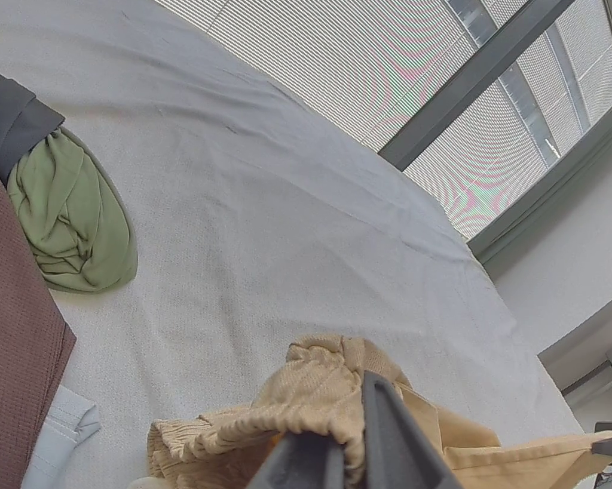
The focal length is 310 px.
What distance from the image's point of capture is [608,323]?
1607 millimetres

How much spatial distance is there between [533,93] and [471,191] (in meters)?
0.67

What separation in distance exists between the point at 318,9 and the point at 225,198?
98.0 centimetres

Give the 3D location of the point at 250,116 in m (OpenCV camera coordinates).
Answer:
(-0.126, -0.274, 0.636)

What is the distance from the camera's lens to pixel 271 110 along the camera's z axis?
30.03 inches

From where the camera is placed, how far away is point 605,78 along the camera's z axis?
47.08 inches

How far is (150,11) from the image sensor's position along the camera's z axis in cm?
65.6

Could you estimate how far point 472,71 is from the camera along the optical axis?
1.18 meters

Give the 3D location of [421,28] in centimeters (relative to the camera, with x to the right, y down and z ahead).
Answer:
(46.7, -91.2, 105.8)

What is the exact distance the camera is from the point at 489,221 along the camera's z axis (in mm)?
1871

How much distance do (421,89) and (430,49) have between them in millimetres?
194

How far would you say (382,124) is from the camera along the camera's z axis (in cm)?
139.0

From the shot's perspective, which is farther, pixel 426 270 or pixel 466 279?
pixel 466 279

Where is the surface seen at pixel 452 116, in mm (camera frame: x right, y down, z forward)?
(676, -598, 1266)

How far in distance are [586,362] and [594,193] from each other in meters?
1.28

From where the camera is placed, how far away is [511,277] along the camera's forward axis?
1.79 m

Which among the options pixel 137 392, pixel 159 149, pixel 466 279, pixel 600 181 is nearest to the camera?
pixel 137 392

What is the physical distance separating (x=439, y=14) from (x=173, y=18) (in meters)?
1.05

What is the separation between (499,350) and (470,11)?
4.507ft

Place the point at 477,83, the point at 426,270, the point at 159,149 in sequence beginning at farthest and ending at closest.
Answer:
1. the point at 477,83
2. the point at 426,270
3. the point at 159,149

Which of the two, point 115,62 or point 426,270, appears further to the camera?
point 426,270

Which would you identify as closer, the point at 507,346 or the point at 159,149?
the point at 159,149

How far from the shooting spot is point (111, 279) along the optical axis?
0.22m
